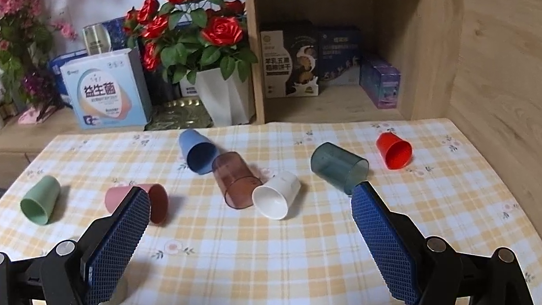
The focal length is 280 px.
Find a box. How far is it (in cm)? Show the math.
Position in the image: (288, 45)
Edges: (288, 23), (292, 96)
Span in the image = sqrt((292 - 288)**2 + (96 - 23)**2) = 73 px
Actual span ~ 22.7 cm
Distance from the camera = focal length * actual span / span in the image = 280 * 22.7 / 73 = 87.1 cm
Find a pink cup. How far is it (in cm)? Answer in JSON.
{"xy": [157, 190], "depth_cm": 44.3}
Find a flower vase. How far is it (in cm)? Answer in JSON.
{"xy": [229, 105], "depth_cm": 69.8}
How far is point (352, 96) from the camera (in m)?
0.85
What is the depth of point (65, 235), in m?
0.41
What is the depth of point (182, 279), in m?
0.34
